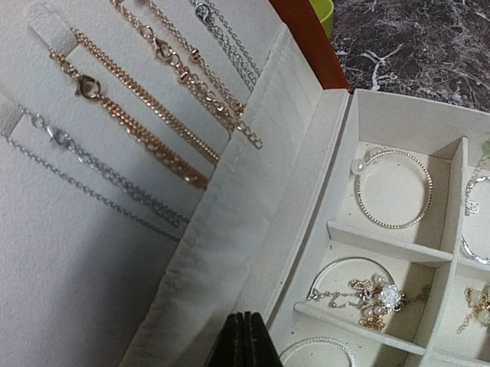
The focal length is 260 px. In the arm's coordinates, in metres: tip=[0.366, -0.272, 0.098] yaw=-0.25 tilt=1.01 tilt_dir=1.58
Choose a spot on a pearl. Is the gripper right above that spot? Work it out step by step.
Pearl: pixel (357, 164)
Going straight down, the gripper lands at: (279, 323)
Offset right in the image ≈ 0.064 m
Offset up in the image ≈ 0.102 m
Image right, in the arm's axes = (cos(yaw), sin(yaw)) = (cos(-0.25), sin(-0.25)) = (0.969, -0.247)
Image up, in the arm's axes = (-sin(yaw), cos(yaw)) = (0.247, 0.969)
Move = offset right · image right + offset up · image up = 0.064 · (0.969, -0.247) + 0.102 · (0.247, 0.969) = (0.087, 0.083) m
Target = tip + move = (0.366, -0.272) + (0.087, 0.083) = (0.453, -0.189) m
Distance to move = √(0.087² + 0.083²) = 0.120 m
Lined up (within 0.02 m)? 0.120 ≥ 0.02, so no
